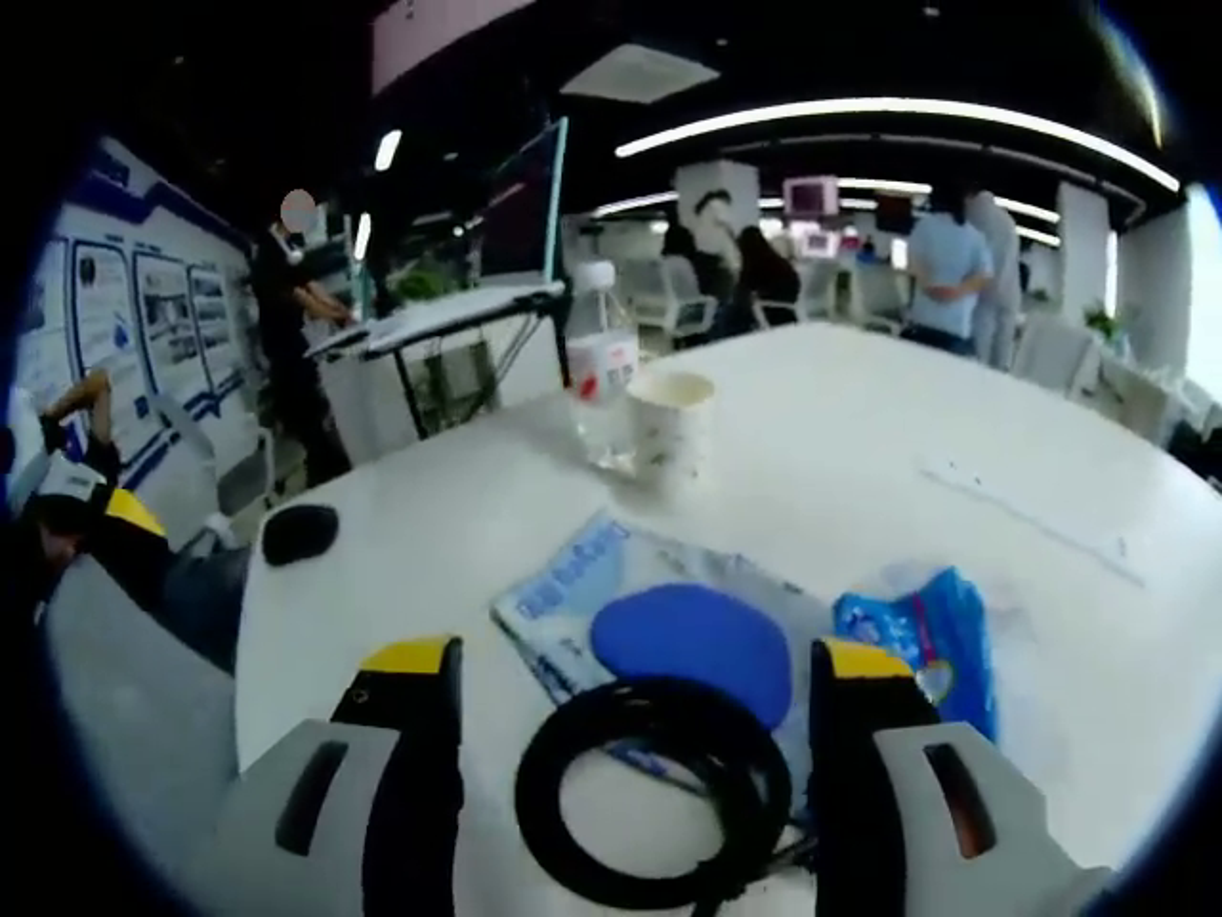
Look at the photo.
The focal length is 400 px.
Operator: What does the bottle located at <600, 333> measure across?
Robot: 0.056 m
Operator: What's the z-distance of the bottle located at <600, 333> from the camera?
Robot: 0.312 m
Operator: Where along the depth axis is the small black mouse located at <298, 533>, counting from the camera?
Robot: 0.273 m
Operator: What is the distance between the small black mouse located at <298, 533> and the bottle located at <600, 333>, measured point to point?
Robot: 0.329 m
